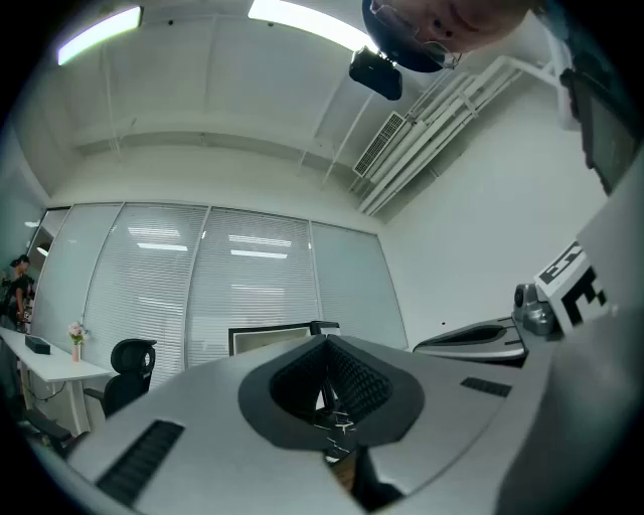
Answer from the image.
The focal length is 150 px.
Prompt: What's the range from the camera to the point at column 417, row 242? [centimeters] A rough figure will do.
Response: 174

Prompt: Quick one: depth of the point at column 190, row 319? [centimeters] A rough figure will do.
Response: 86

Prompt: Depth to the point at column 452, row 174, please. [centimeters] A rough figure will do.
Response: 135

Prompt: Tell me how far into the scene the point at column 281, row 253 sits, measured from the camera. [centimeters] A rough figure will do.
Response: 141

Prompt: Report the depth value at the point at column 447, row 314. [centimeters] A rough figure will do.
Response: 127

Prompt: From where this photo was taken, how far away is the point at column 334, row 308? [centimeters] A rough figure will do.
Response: 139

